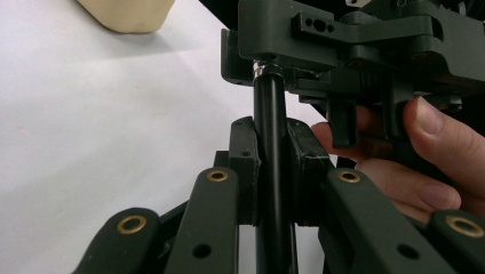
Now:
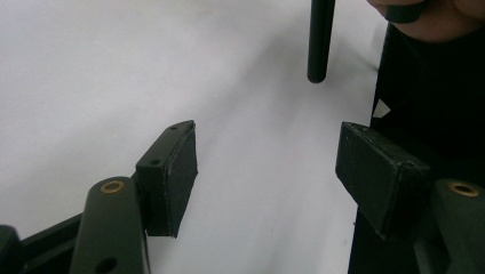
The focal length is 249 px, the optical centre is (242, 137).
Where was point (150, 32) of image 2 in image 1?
[92, 125]
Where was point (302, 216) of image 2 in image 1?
out of view
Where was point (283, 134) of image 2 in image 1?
hidden
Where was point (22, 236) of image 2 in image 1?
on the gripper
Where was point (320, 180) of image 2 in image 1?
out of view
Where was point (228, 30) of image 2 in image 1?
[180, 130]
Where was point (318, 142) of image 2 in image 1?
hidden
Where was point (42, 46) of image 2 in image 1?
out of view
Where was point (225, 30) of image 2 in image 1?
[177, 130]
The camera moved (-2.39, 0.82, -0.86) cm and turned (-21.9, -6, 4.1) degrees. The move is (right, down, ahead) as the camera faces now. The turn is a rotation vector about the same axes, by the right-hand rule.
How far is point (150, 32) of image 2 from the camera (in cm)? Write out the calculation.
Match in image 1: (92, 125)
Lens distortion: small
Without the rotation = (92, 125) rotated by (21.9, 6, -4.1) degrees = (111, 37)
Shift in x = 111 - 150 = -39 px
Pixels from centre = 111 - 242 = -131 px
Depth = (focal length * move right - pixels from centre * move ahead) / shift = (249 * (-2.39) - (-131) * (-0.86)) / (-39) = (-595.11 - 112.66) / (-39) = -707.77 / (-39) = 18.1 cm
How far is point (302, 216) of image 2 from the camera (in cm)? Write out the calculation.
Match in image 1: out of view, so can't triangulate
Estimated depth ~ 17.8 cm
